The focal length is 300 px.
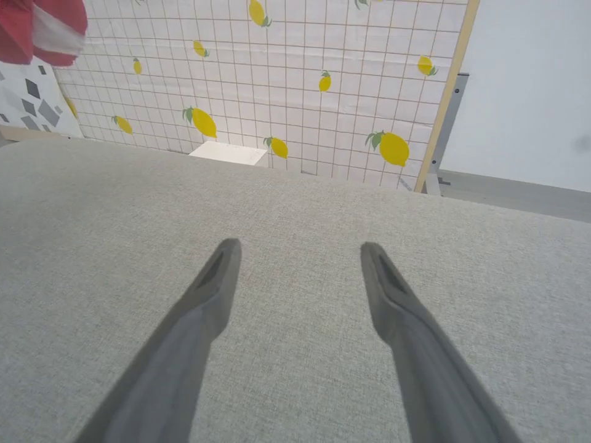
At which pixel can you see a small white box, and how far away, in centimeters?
(230,151), 94.9 centimeters

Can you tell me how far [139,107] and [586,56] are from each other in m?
1.273

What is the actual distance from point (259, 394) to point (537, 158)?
107.6 cm

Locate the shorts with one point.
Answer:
[0, 27]

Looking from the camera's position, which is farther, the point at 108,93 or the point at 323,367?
the point at 108,93

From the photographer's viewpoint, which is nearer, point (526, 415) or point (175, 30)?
point (526, 415)

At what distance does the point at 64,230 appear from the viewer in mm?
292

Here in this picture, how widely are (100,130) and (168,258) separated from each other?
1126mm

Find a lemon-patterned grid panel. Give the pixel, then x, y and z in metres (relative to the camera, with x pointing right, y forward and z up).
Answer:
(289, 74), at (-0.016, 0.795, 0.389)

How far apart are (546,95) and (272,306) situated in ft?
3.227

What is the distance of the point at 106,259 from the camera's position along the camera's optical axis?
0.262m

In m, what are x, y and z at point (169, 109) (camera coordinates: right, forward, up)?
(-0.407, 0.971, 0.365)

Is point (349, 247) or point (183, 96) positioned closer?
point (349, 247)

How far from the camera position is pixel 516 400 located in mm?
180

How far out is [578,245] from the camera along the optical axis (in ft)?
0.992

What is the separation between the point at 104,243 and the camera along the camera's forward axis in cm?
27.8

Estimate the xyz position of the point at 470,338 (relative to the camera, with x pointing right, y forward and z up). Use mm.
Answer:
(121, 211, -81)

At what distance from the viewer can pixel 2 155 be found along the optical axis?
0.447m

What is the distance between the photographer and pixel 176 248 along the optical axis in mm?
275

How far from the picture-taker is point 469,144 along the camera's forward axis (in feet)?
3.078
